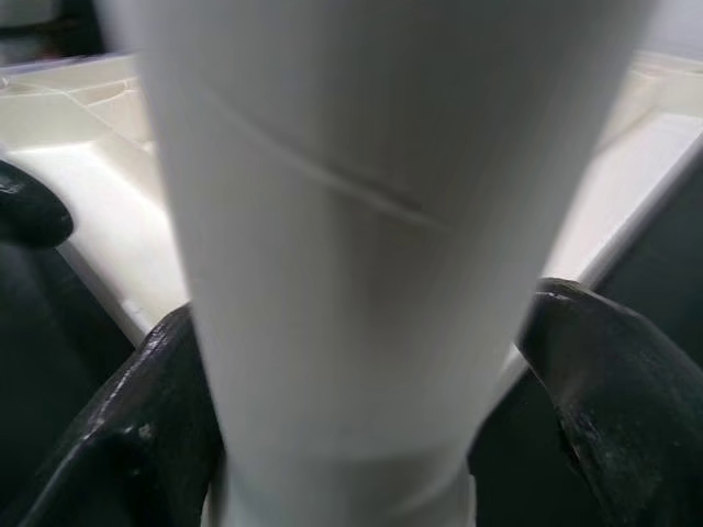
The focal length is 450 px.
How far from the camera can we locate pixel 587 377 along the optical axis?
6.8cm

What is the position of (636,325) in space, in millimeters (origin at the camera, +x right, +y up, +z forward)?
(47, -11, 73)

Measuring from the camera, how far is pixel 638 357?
6.3 centimetres

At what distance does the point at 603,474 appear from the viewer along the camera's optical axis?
0.068 m

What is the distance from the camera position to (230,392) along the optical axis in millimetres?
62

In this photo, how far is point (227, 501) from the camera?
6.5 cm

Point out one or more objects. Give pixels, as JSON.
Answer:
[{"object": "white leg", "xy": [363, 253]}]

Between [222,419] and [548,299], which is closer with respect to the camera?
[222,419]

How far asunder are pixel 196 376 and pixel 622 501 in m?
0.064

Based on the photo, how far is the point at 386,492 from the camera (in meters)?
0.061

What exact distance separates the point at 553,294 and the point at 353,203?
0.154 feet

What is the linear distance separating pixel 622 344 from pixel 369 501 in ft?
0.145

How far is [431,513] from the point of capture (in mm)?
61

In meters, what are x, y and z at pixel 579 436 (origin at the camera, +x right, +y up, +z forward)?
(0.038, -0.030, 0.074)

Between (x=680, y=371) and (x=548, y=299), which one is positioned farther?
(x=548, y=299)

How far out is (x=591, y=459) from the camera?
71 millimetres

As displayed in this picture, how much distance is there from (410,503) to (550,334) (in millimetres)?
38
